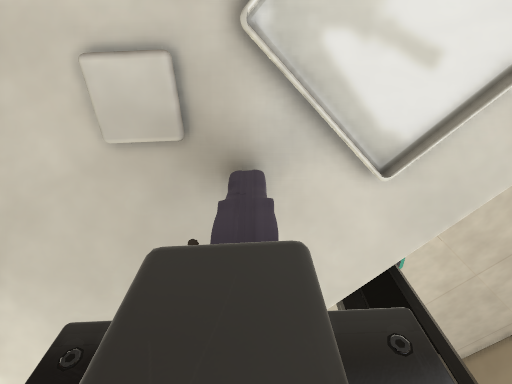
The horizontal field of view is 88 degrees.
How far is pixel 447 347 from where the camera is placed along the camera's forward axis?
530mm

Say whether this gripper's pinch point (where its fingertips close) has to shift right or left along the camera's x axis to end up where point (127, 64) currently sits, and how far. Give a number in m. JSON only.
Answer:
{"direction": "left", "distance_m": 0.063}

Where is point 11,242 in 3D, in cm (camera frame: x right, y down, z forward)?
(-19.0, 3.9, 20.5)

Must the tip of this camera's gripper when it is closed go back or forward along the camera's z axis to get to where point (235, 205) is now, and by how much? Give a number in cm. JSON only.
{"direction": "back", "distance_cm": 4.4}

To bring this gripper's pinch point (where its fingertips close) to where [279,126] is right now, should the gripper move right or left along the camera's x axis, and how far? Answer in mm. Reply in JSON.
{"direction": "right", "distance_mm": 20}

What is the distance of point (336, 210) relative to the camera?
0.643 feet

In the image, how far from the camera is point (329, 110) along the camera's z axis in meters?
0.158

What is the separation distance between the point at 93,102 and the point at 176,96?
0.154 feet

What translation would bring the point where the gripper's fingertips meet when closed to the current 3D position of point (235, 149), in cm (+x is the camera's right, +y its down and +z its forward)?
(-0.8, -2.1, 0.4)

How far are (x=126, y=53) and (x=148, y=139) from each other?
0.046 meters

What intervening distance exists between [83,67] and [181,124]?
0.057 meters

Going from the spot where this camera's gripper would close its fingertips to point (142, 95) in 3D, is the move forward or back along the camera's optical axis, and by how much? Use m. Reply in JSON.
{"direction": "back", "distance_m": 0.020}

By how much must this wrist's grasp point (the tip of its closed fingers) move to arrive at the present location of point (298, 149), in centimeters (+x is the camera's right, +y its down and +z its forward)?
(3.3, -2.2, 0.5)

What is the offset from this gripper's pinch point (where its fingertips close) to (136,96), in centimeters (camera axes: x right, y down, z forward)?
(-6.2, -4.7, -2.0)

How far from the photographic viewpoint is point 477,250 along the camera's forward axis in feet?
3.968

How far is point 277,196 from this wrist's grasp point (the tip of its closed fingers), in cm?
3.1

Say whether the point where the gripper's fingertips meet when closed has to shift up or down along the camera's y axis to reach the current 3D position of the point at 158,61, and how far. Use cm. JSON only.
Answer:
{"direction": "up", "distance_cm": 6.3}

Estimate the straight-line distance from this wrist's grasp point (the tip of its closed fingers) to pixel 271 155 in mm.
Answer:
24

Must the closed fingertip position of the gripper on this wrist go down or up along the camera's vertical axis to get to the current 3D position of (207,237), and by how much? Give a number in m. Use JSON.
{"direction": "down", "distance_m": 0.042}

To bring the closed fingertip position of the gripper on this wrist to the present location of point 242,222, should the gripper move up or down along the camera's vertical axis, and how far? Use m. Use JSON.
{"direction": "down", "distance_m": 0.019}
